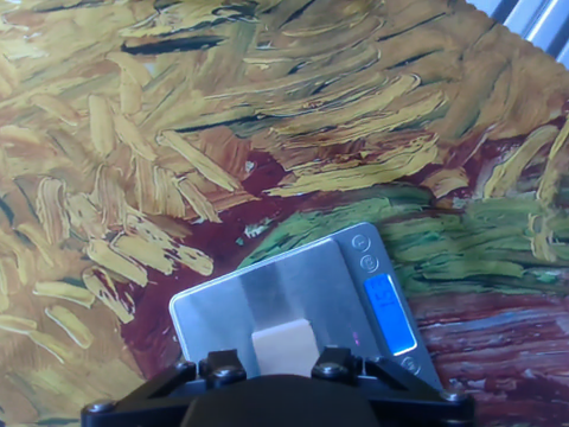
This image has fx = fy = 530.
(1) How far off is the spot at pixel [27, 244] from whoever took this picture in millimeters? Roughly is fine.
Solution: 319 mm
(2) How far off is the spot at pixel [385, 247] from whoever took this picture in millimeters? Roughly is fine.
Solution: 313 mm
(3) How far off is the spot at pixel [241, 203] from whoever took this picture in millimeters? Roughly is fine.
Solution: 319 mm
